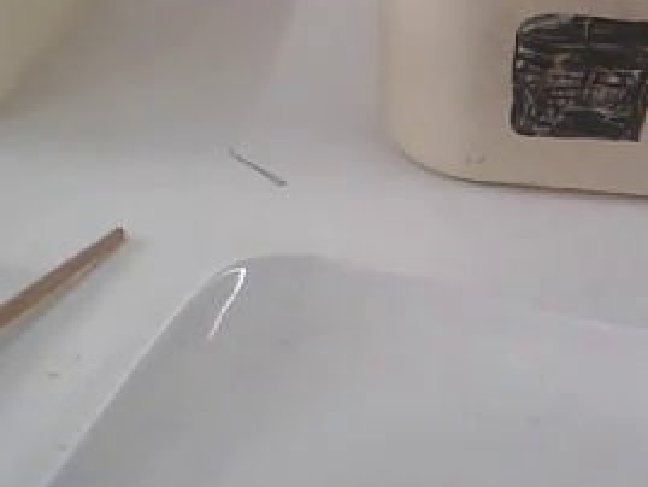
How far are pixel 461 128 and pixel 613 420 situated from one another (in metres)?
0.137

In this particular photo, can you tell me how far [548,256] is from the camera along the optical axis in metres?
0.419

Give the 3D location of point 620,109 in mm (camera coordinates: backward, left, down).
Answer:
(-417, -105, -47)

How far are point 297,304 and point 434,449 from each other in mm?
80

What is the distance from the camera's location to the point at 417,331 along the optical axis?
380 mm

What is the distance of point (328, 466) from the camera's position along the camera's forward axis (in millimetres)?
333

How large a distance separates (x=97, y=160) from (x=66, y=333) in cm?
11.2

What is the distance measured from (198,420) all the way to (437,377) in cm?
7.4

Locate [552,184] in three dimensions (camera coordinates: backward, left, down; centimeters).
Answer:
(-44.7, -8.7, -2.2)

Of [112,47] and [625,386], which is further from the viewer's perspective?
[112,47]

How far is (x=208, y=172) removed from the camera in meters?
0.472

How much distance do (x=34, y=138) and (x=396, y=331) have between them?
0.196m

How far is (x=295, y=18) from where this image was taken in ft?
1.950

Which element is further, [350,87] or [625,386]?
[350,87]

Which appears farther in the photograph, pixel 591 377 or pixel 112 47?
pixel 112 47

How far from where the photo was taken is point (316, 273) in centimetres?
40.3

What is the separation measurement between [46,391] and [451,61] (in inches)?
7.02

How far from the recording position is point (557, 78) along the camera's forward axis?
41.3cm

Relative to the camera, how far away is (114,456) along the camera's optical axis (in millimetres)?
338

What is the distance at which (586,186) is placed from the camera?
44.4cm

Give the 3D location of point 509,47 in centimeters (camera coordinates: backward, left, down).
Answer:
(-40.8, -6.4, -6.8)
